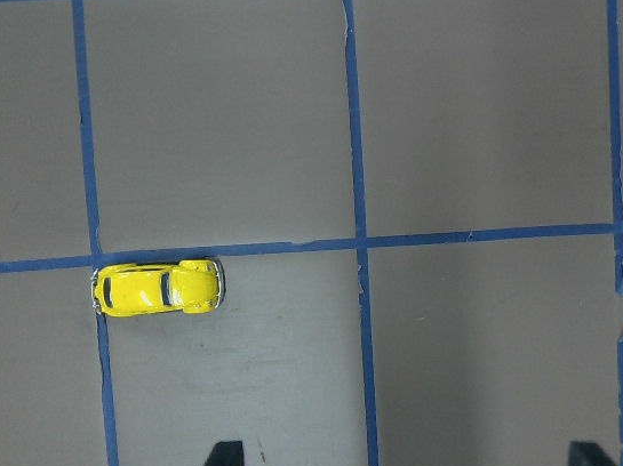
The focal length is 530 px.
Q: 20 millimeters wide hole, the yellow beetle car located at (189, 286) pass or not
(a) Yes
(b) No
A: b
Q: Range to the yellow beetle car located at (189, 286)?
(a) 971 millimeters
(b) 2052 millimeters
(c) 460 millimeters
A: c
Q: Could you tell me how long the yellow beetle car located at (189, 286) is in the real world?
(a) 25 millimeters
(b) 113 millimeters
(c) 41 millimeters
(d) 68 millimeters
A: b
